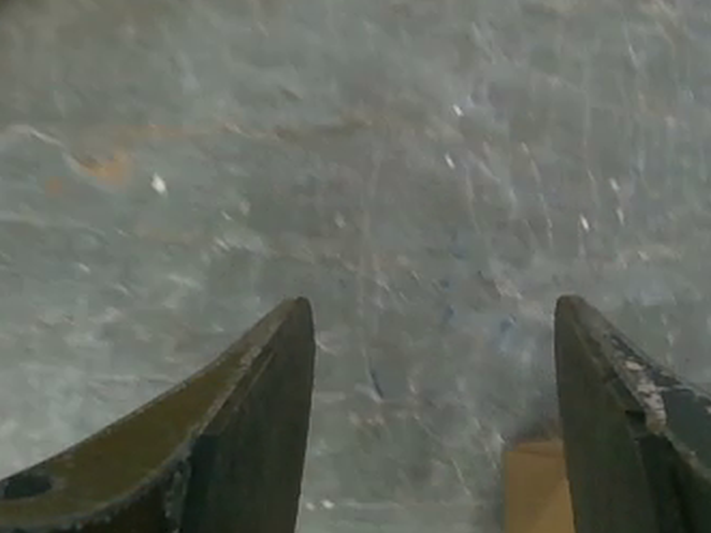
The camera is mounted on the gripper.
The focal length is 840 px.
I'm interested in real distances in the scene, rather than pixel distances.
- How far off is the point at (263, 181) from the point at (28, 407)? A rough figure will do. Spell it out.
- five inches
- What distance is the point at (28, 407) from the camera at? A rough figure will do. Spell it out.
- twelve inches
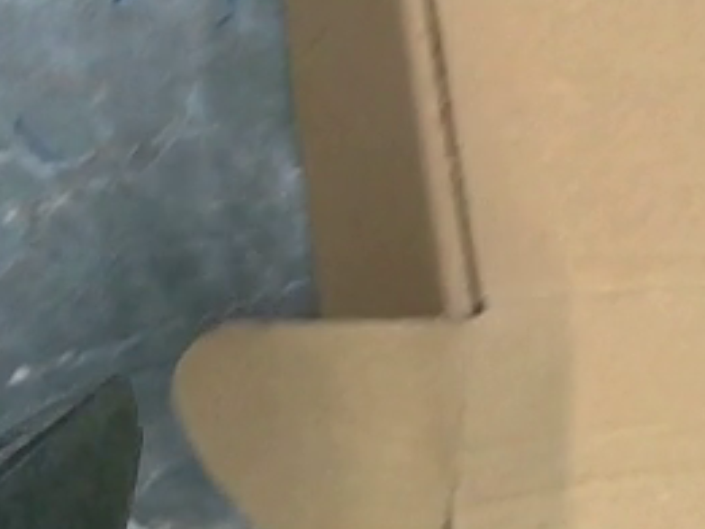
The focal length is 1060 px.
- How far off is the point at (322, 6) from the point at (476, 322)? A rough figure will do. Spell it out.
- three inches
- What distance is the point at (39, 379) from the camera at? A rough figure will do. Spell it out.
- nine inches
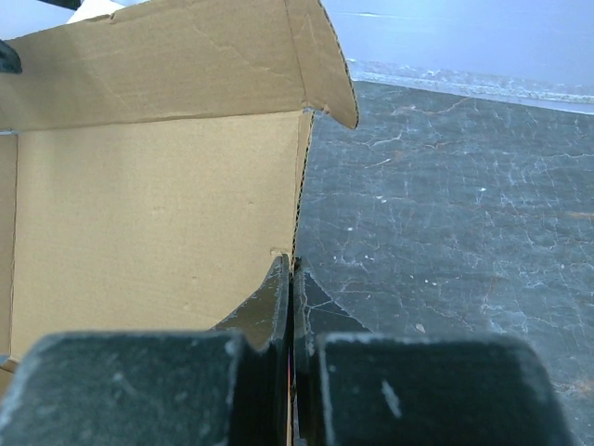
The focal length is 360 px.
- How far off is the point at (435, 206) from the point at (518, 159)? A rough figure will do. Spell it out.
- five inches
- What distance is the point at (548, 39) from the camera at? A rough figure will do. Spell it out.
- sixteen inches
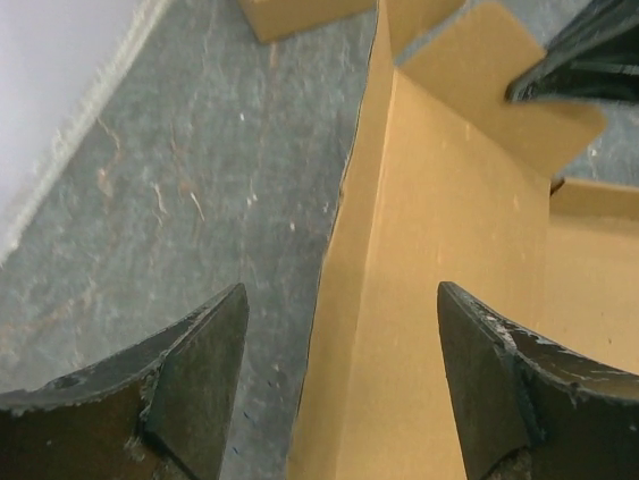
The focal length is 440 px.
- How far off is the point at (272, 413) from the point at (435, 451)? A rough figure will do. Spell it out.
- seven inches
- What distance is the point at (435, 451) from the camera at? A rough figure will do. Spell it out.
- nine inches
